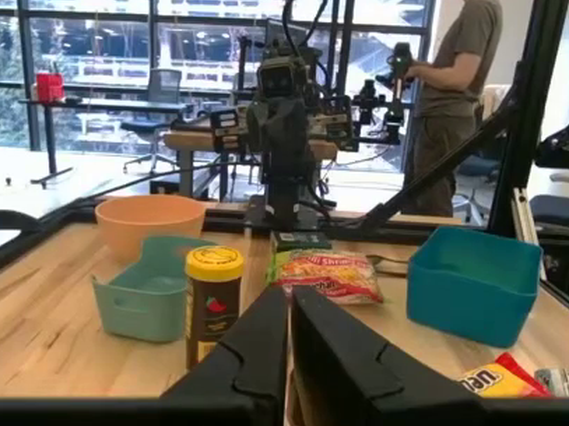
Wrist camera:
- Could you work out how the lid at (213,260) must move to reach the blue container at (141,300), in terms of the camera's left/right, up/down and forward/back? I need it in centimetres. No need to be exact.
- Left by 7cm, down by 4cm, forward by 5cm.
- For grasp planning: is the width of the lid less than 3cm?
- Nope.
